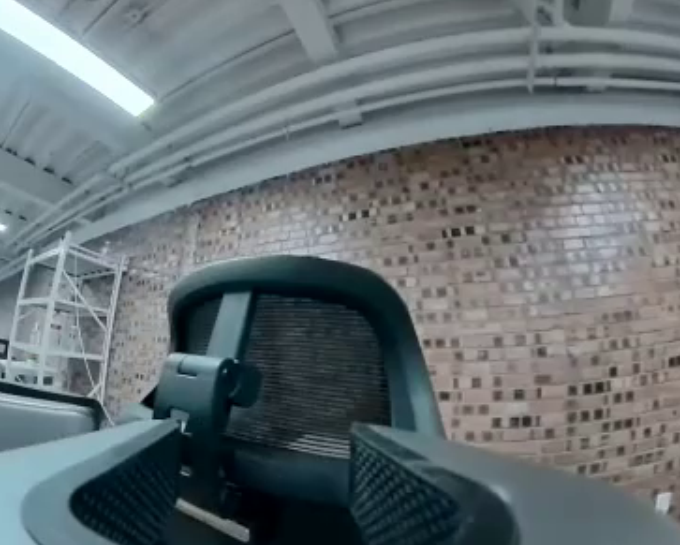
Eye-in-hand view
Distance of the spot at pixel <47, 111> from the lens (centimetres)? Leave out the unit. 143
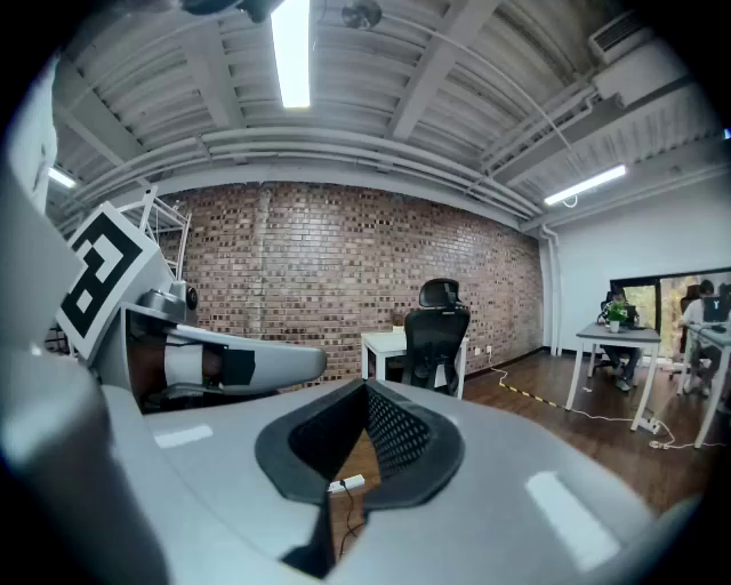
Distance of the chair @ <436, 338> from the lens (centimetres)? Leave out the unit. 108
